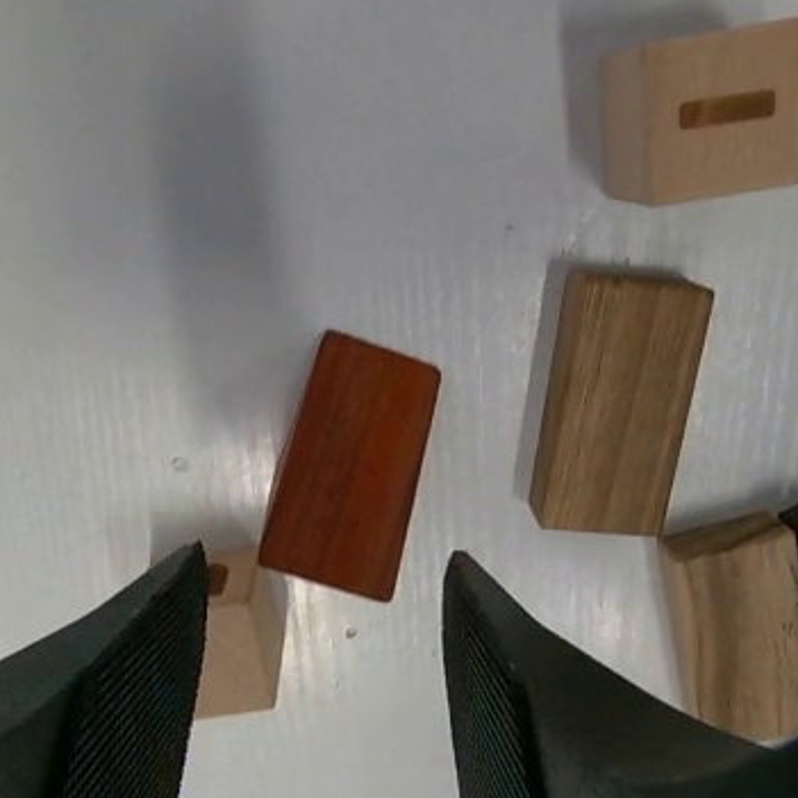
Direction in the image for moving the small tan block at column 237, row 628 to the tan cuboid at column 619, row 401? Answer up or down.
up

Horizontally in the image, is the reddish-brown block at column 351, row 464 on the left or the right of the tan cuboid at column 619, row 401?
left

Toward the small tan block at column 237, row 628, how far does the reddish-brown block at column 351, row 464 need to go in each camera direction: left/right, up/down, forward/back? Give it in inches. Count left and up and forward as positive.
[1.0, -1.4, 0.2]

